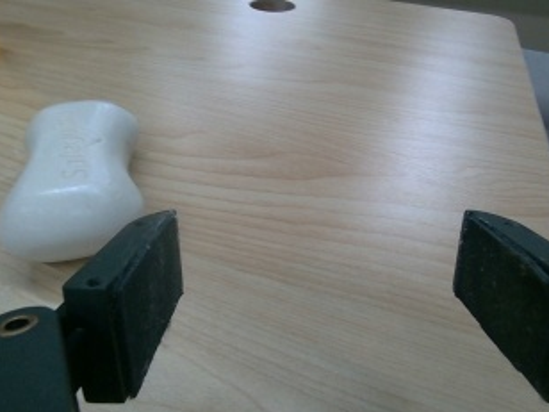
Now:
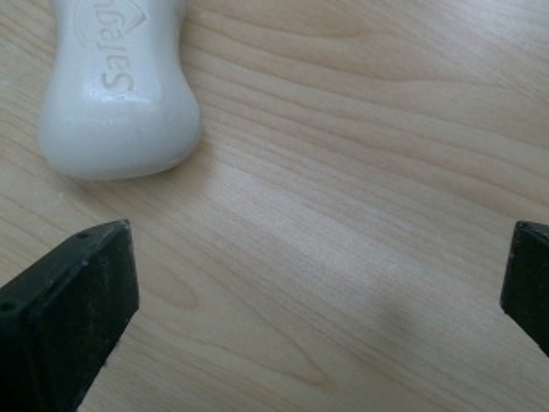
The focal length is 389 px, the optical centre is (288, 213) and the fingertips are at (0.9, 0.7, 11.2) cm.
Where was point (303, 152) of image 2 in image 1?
[236, 232]
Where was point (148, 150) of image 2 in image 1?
[96, 222]
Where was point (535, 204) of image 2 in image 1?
[437, 246]
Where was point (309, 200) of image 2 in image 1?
[242, 265]
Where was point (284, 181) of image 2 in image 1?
[219, 254]
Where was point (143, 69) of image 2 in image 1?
[97, 166]
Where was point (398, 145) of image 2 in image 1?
[315, 219]
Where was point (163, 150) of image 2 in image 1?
[110, 222]
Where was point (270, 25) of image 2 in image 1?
[202, 156]
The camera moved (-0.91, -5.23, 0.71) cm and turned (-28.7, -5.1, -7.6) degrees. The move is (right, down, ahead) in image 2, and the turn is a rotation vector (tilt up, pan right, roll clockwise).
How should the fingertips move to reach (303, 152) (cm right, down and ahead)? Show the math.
Match in image 1: (236, 232)
Lens distortion: small
Corrected for the turn = (236, 232) rotated by (28.7, 5.1, 7.6) degrees = (280, 19)
Parallax in y = 19 - 152 = -133 px
Pixels from centre = 19 - 213 = -194 px
Depth = (focal length * move down - pixels from centre * move ahead) / parallax = (389 * (-5.23) - (-194) * 0.71) / (-133) = (-2034.47 - (-137.74)) / (-133) = -1896.73 / (-133) = 14.3 cm
Right of the camera = (x - centre x) * depth / focal length = (303 - 288) * 14.3 / 389 = 0.6 cm
Down from the camera = (y - centre y) * depth / focal length = (152 - 213) * 14.3 / 389 = -2.2 cm
From the fingertips = (right, down, depth) - fingertips = (0.6, -2.2, 14.3) - (0.9, 0.7, 11.2) = (-0.3, -2.9, 3.1) cm
Between the fingers? no
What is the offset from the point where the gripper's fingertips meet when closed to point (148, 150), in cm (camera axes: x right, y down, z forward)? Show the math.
Match in image 1: (96, 222)
Lens distortion: small
Corrected for the turn = (96, 222) rotated by (28.7, 5.1, 7.6) degrees = (129, -11)
Parallax in y = -11 - 150 = -161 px
Pixels from centre = -11 - 213 = -224 px
Depth = (focal length * move down - pixels from centre * move ahead) / parallax = (389 * (-5.23) - (-224) * 0.71) / (-161) = (-2034.47 - (-159.04)) / (-161) = -1875.43 / (-161) = 11.6 cm
Right of the camera = (x - centre x) * depth / focal length = (148 - 288) * 11.6 / 389 = -4.2 cm
Down from the camera = (y - centre y) * depth / focal length = (150 - 213) * 11.6 / 389 = -1.9 cm
From the fingertips = (right, down, depth) - fingertips = (-4.2, -1.9, 11.6) - (0.9, 0.7, 11.2) = (-5.1, -2.6, 0.4) cm
Between the fingers? no
